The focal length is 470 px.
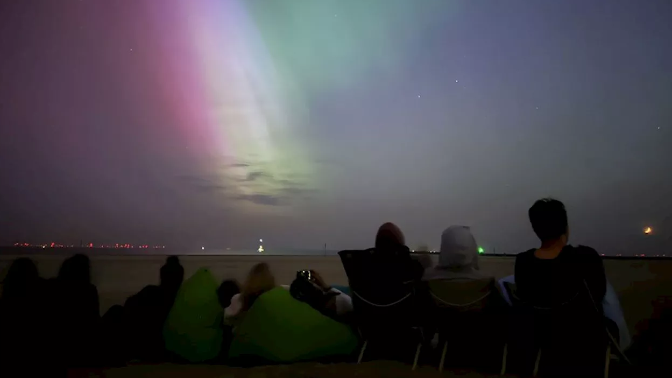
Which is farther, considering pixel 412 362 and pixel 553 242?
pixel 412 362

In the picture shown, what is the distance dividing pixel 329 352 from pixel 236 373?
97 cm

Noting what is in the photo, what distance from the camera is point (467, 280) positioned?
14.1 feet

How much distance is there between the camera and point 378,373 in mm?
4188

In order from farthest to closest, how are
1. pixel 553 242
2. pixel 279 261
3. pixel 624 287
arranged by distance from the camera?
pixel 279 261, pixel 624 287, pixel 553 242

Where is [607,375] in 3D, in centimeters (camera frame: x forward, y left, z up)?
(369, -212, -145)

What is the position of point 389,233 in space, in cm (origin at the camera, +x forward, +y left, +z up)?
(492, -56, -47)

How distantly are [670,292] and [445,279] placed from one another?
12.3 metres

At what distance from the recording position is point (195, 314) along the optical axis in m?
4.99

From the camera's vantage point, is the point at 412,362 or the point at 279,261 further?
the point at 279,261

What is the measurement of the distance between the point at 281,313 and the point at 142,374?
4.59ft

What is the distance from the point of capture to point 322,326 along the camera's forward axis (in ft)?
15.7

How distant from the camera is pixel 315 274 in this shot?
211 inches

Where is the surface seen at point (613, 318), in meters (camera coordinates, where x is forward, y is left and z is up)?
(3.69, -2.16, -1.01)

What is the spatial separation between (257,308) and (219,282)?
13.6m

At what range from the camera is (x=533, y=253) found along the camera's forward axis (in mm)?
4014

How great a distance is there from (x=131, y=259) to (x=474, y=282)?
51284 mm

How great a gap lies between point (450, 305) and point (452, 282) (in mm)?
224

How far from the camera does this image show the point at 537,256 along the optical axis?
3965mm

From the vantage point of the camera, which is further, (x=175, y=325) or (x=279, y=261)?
(x=279, y=261)

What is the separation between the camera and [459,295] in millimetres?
4365

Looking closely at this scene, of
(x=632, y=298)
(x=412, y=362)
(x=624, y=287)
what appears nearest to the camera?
(x=412, y=362)

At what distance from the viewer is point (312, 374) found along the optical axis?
13.4 ft
